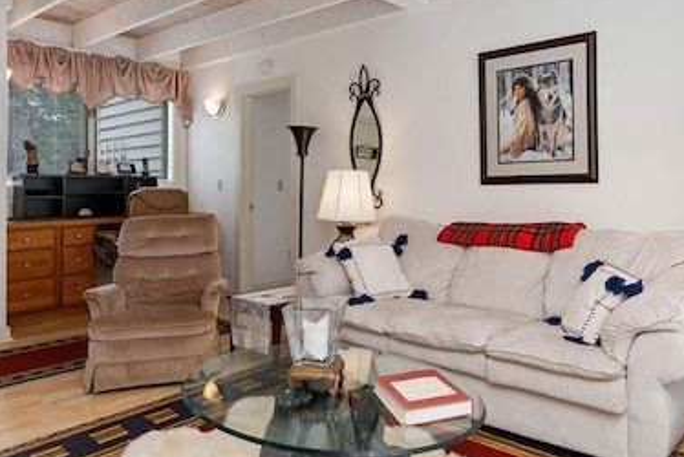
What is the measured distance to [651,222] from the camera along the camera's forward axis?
287 centimetres

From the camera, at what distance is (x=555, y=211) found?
10.8 feet

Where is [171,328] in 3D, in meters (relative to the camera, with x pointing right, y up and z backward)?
(-0.92, -0.54, -3.31)

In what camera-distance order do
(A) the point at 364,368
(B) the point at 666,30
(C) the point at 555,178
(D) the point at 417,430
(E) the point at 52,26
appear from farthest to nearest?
(E) the point at 52,26, (C) the point at 555,178, (B) the point at 666,30, (A) the point at 364,368, (D) the point at 417,430

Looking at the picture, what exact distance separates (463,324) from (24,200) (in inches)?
170

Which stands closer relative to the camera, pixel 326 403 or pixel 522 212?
pixel 326 403

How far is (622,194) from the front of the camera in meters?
2.98

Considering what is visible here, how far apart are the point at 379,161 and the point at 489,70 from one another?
111 cm

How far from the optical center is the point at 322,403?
197 centimetres

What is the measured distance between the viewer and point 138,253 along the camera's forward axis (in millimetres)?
3781

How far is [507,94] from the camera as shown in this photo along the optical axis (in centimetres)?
343

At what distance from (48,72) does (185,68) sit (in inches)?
51.0

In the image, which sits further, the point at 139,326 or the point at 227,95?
the point at 227,95

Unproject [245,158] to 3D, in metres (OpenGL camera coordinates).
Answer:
(-0.88, 0.67, -5.54)

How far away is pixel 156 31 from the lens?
5578 mm

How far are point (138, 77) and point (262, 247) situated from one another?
2025 millimetres

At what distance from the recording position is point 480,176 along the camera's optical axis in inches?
143

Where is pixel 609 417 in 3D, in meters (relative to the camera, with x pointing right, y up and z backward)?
(1.06, -0.74, -2.19)

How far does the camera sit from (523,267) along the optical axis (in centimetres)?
305

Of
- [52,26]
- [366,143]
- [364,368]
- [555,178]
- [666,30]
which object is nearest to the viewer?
[364,368]

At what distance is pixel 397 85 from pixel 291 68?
48.4 inches

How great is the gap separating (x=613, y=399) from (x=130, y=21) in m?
4.31

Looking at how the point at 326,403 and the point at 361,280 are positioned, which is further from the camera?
the point at 361,280
